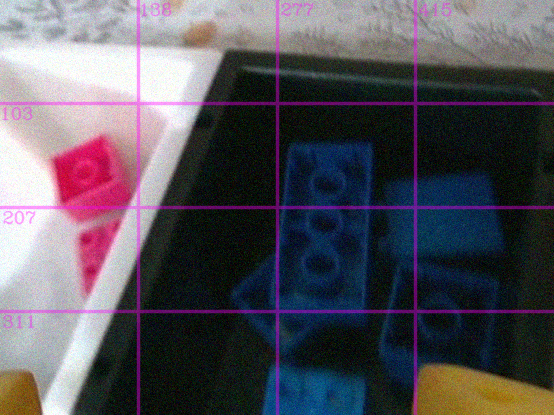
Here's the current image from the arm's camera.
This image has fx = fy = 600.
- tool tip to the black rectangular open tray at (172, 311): 11 cm
